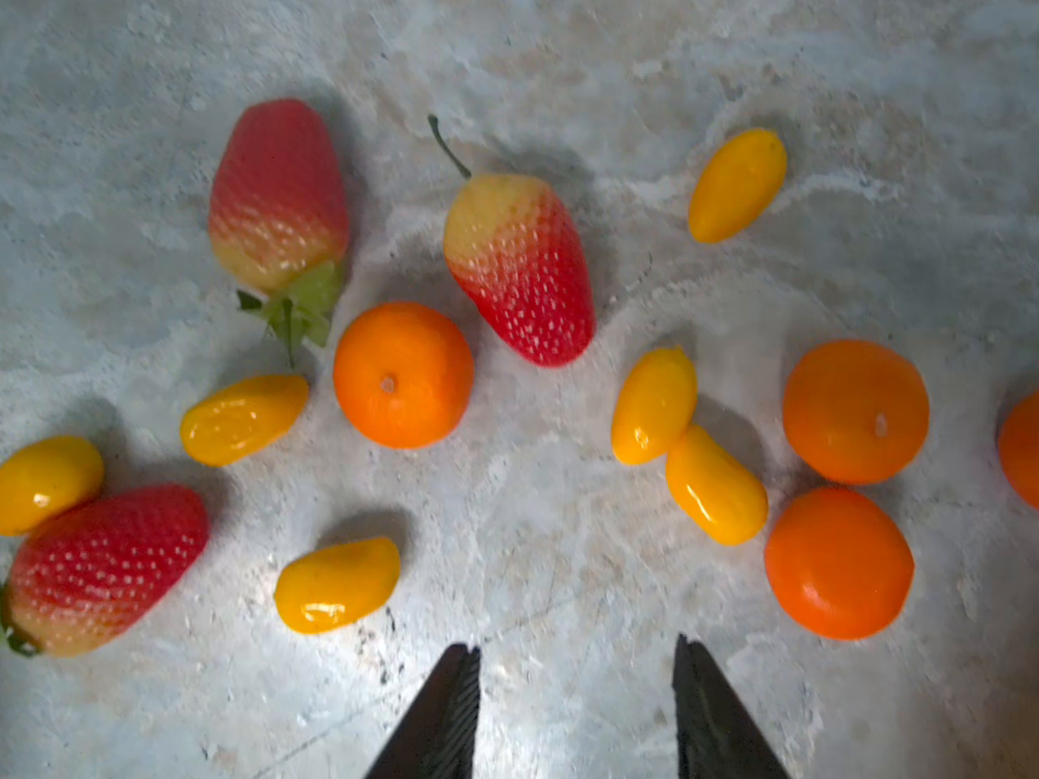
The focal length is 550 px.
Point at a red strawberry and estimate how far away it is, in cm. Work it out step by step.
Location: (513, 245)
Opposite edges: (452, 273), (558, 197)
Size in pixels = √((558 - 452)² + (273 - 197)²) = 130 px
Actual size ≈ 3.8 cm
Depth = focal length × actual size / size in pixels = 550 × 3.8 / 130 = 16.1 cm
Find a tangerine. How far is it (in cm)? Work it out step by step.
Location: (404, 357)
Opposite edges: (334, 358), (470, 392)
Size in pixels = √((470 - 334)² + (392 - 358)²) = 140 px
Actual size ≈ 4.2 cm
Depth = focal length × actual size / size in pixels = 550 × 4.2 / 140 = 16.5 cm
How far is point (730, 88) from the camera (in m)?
0.191
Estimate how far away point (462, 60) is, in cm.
19.0
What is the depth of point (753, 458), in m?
0.193
